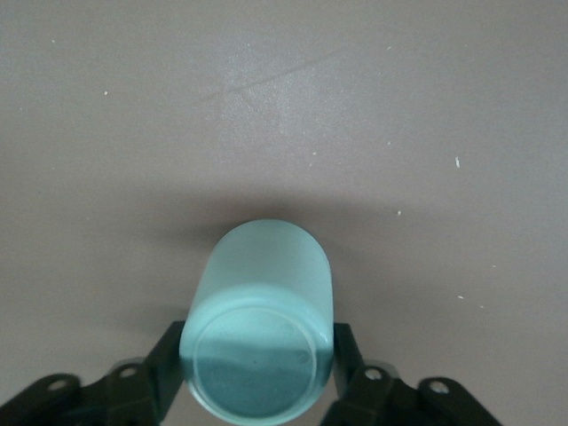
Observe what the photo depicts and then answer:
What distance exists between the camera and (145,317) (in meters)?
0.207

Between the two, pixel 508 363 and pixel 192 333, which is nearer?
pixel 192 333

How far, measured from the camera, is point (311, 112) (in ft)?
0.618

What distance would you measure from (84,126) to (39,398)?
0.143 metres

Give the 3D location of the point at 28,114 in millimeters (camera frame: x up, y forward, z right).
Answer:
(56, 188, -143)

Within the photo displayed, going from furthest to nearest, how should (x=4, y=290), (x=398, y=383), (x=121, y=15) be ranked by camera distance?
(x=4, y=290), (x=121, y=15), (x=398, y=383)

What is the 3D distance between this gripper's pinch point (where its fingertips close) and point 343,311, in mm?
62

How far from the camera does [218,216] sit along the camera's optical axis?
0.197 metres

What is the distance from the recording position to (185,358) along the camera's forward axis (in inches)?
4.87

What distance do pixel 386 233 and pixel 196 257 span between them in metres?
0.111

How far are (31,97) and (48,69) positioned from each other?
0.018 meters

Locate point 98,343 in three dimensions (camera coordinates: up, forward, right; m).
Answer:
(-0.080, 0.209, -0.115)

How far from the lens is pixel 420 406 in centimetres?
10.3

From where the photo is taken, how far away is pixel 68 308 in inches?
8.11

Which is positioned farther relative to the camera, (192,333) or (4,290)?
(4,290)

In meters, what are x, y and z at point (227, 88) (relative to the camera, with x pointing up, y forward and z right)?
(0.069, 0.186, -0.032)

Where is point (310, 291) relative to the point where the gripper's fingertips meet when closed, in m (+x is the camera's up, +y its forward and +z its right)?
(0.029, -0.029, 0.020)

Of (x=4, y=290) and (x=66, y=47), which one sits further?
(x=4, y=290)

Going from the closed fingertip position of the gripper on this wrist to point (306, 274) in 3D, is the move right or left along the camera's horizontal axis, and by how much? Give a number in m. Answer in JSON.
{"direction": "right", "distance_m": 0.019}

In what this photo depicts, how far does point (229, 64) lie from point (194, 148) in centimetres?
4.9

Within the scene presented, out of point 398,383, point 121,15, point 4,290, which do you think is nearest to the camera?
point 398,383

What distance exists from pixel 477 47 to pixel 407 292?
14.2 cm

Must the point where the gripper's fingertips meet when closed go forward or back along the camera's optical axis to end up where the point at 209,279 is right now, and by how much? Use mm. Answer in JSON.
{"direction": "back", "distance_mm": 21}

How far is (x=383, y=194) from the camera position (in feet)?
0.641

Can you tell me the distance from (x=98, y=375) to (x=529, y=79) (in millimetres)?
306

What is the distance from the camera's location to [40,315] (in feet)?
0.678

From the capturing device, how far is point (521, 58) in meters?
0.184
